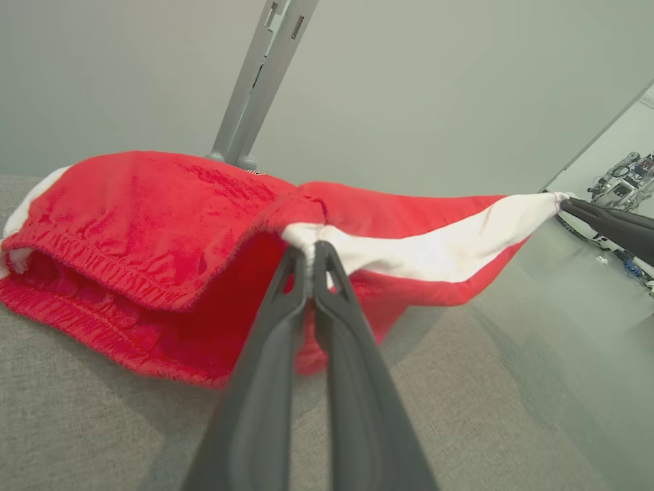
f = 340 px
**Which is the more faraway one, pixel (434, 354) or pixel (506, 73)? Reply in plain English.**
Comparing pixel (506, 73) and pixel (434, 354), the more distant object is pixel (506, 73).

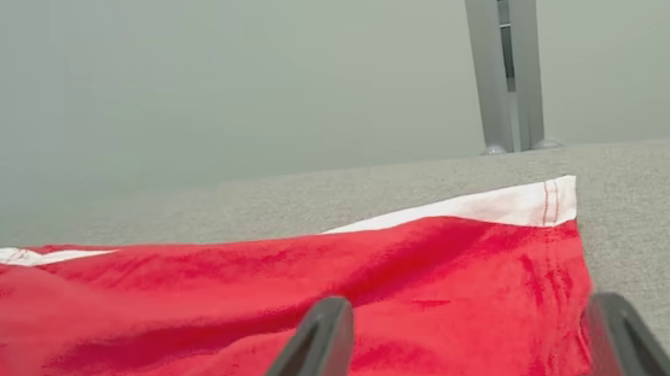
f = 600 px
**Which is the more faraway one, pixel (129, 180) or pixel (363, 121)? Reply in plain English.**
Comparing pixel (363, 121) and pixel (129, 180), the more distant object is pixel (129, 180).

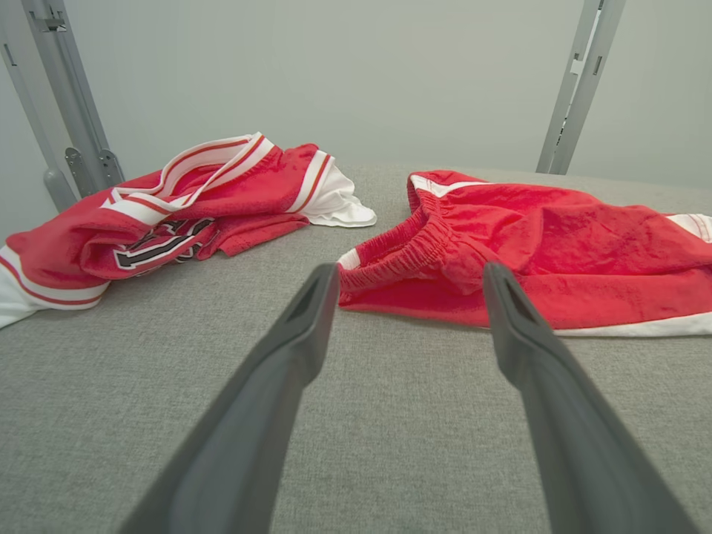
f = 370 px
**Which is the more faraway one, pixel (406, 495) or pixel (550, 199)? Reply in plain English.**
Comparing pixel (550, 199) and pixel (406, 495), the more distant object is pixel (550, 199).

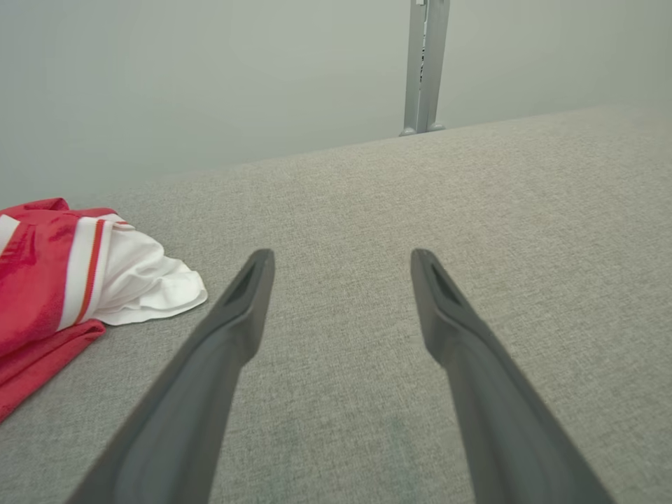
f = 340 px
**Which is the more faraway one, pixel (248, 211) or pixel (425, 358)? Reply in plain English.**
Comparing pixel (425, 358) and pixel (248, 211), the more distant object is pixel (248, 211).

